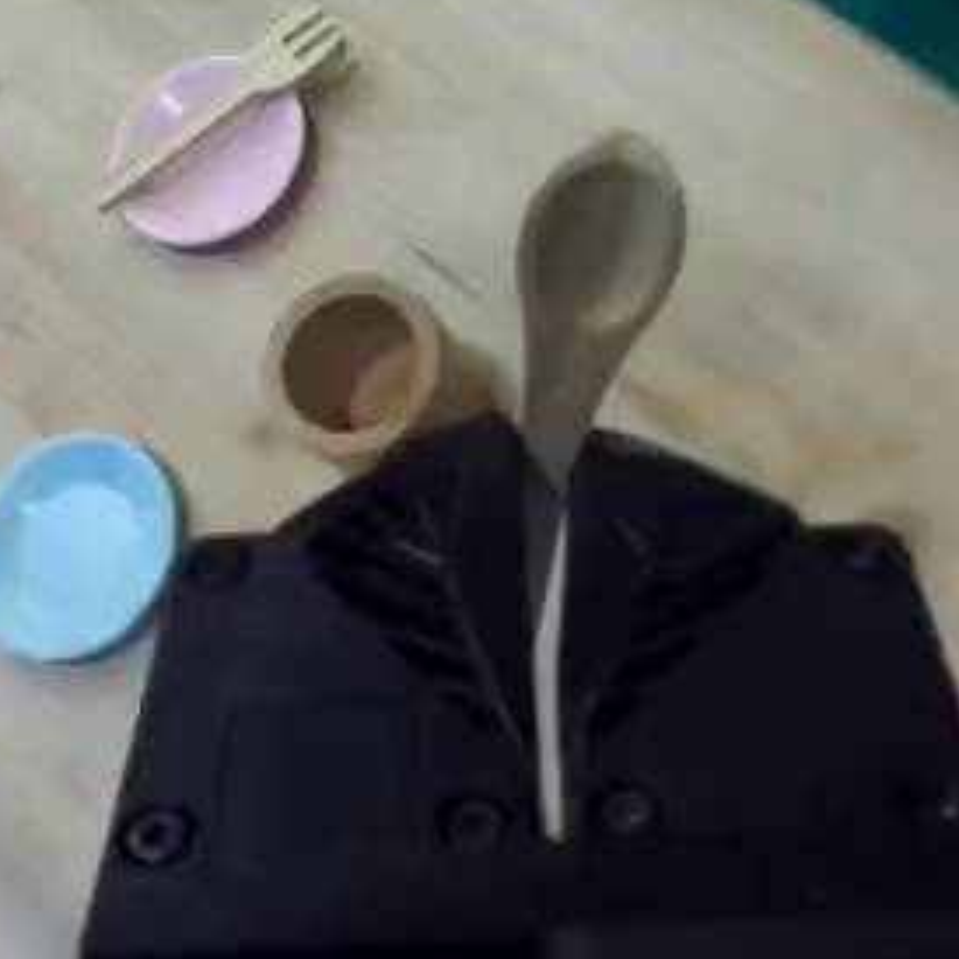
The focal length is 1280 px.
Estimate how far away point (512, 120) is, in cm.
46.6
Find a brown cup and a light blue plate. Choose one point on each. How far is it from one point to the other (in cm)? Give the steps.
Brown cup: at (372, 376), depth ≈ 42.9 cm
Light blue plate: at (78, 523), depth ≈ 44.9 cm
Difference in the image plane ≈ 11.8 cm
Depth difference = 44.9 − 42.9 = 2.0 cm
Straight-line distance = √(difference in the image plane² + depth difference²) = √(11.8² + 2.0²) = 12.0 cm
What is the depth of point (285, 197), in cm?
47.4
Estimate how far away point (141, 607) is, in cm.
42.7
